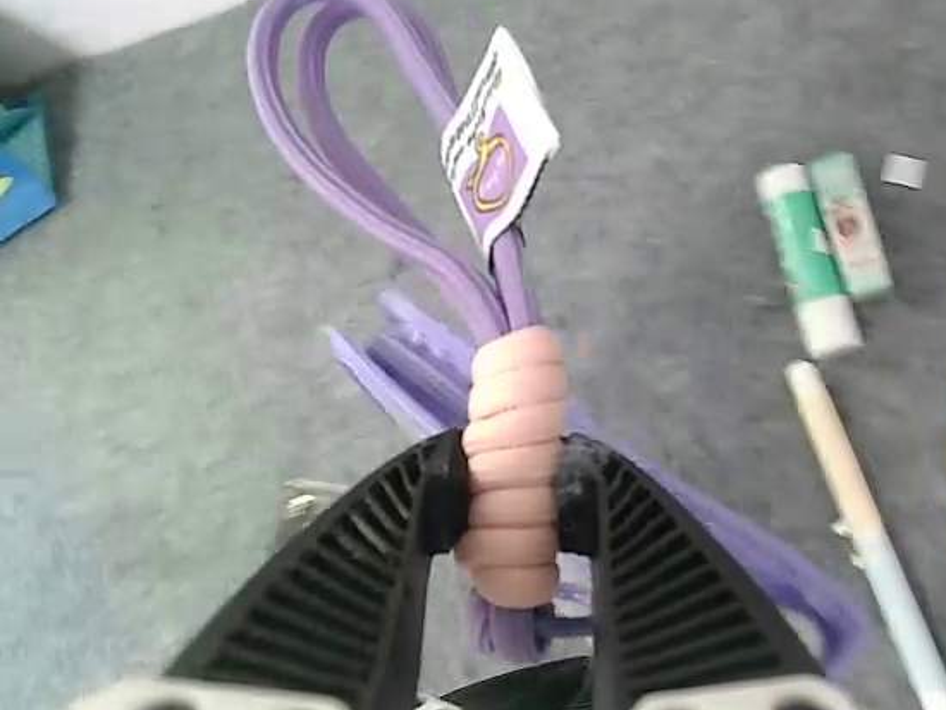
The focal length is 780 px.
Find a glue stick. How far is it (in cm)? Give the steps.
Position in the image: (823, 308)
Opposite edges: (775, 168), (837, 353)
Size in the image = sqrt((837 - 775)**2 + (353 - 168)**2) = 195 px
True size ~ 7.7 cm
Depth = focal length * true size / size in the image = 780 * 7.7 / 195 = 30.8 cm
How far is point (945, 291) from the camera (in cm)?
30.1
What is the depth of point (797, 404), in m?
0.312
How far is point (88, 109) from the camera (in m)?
0.497
